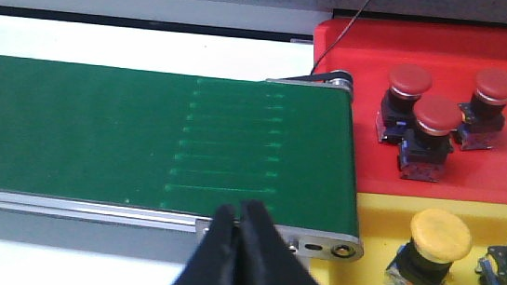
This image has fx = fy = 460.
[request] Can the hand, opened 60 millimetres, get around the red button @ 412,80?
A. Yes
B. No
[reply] A.
